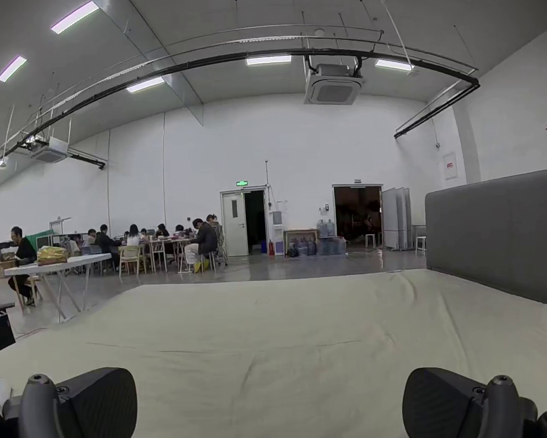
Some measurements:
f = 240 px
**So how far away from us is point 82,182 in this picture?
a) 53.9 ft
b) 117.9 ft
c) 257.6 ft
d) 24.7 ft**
d) 24.7 ft

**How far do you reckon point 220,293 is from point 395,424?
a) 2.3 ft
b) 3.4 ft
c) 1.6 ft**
b) 3.4 ft

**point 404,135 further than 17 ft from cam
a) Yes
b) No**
a) Yes

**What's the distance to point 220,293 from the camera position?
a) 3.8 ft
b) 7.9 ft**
a) 3.8 ft

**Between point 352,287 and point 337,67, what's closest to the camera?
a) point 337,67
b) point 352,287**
b) point 352,287

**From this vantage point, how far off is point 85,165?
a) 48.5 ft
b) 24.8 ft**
b) 24.8 ft

